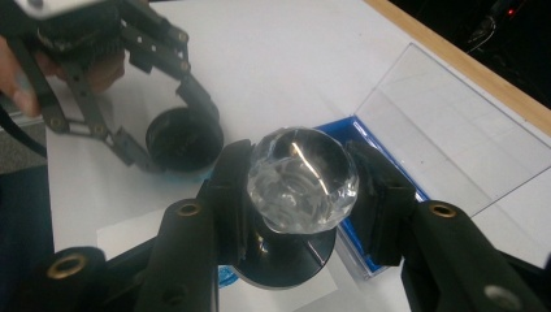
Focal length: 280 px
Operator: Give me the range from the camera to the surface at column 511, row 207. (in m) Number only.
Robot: 0.262
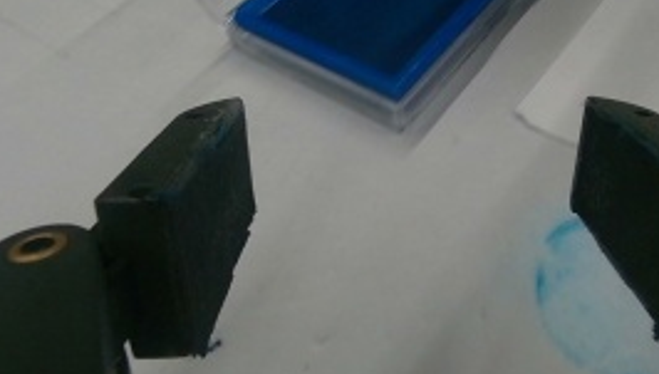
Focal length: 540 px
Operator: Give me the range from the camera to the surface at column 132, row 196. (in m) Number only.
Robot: 0.077
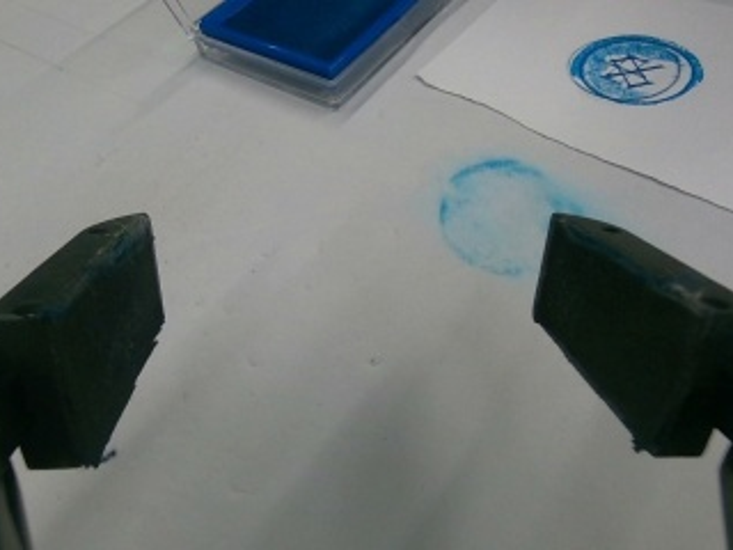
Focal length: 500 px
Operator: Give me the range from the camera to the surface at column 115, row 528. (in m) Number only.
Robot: 0.125
